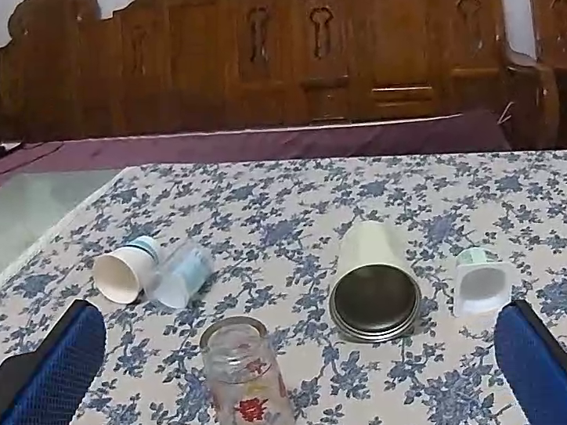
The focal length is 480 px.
Question: Starting at the middle of the photo, does the path to the steel-lined cup at pixel [373, 300] head away from or towards the left border?
Answer: away from

Question: If this photo were mirrored left-to-right, would the white paper cup at pixel [126, 271] then appear to the right of the steel-lined cup at pixel [373, 300]?
Answer: yes

Question: To drag the white paper cup at pixel [126, 271] away from the centre of the photo, which way should it be pulled, left or right?
Answer: left

